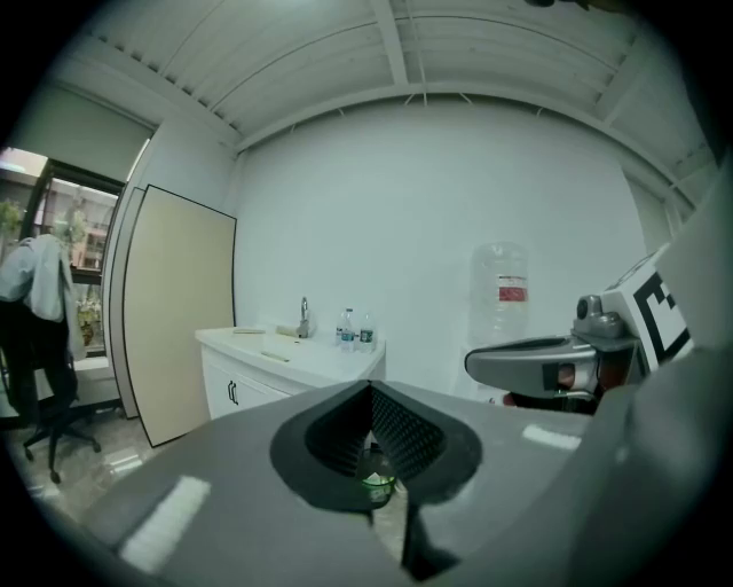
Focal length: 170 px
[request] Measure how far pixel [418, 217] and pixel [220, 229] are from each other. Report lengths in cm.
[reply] about 176.1 centimeters
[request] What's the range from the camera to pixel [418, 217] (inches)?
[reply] about 38.2 inches
